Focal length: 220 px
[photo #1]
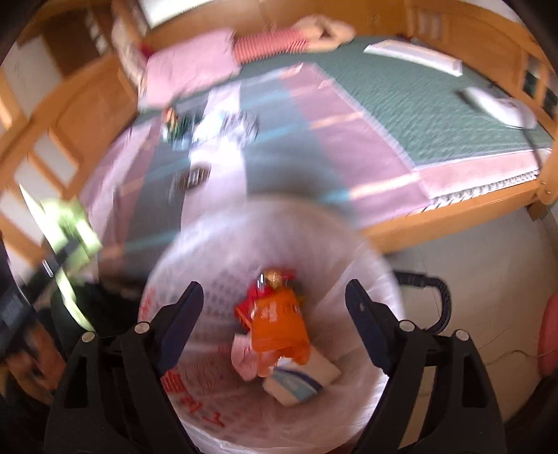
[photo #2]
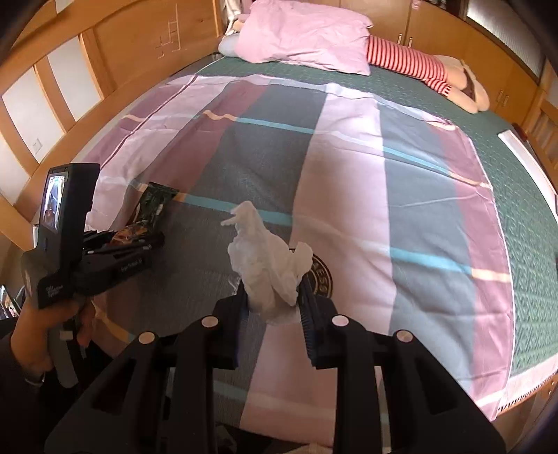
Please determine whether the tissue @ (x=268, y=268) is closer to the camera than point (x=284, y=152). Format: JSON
{"answer": true}

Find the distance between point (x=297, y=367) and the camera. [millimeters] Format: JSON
{"answer_mm": 176}

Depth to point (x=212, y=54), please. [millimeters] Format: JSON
{"answer_mm": 672}

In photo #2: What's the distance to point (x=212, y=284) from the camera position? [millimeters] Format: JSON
{"answer_mm": 222}

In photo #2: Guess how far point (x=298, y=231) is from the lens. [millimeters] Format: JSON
{"answer_mm": 254}

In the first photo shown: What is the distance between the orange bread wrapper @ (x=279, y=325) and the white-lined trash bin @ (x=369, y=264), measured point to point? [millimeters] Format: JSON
{"answer_mm": 124}

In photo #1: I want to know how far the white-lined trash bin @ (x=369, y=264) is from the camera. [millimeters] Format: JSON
{"answer_mm": 164}

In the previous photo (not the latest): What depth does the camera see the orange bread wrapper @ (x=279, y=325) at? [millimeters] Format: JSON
{"answer_mm": 225}

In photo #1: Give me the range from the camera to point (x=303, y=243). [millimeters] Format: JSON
{"answer_mm": 255}

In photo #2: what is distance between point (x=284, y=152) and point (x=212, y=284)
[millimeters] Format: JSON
{"answer_mm": 225}

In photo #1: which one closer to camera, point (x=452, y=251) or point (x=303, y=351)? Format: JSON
{"answer": "point (x=303, y=351)"}

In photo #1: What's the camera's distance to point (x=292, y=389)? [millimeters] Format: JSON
{"answer_mm": 218}

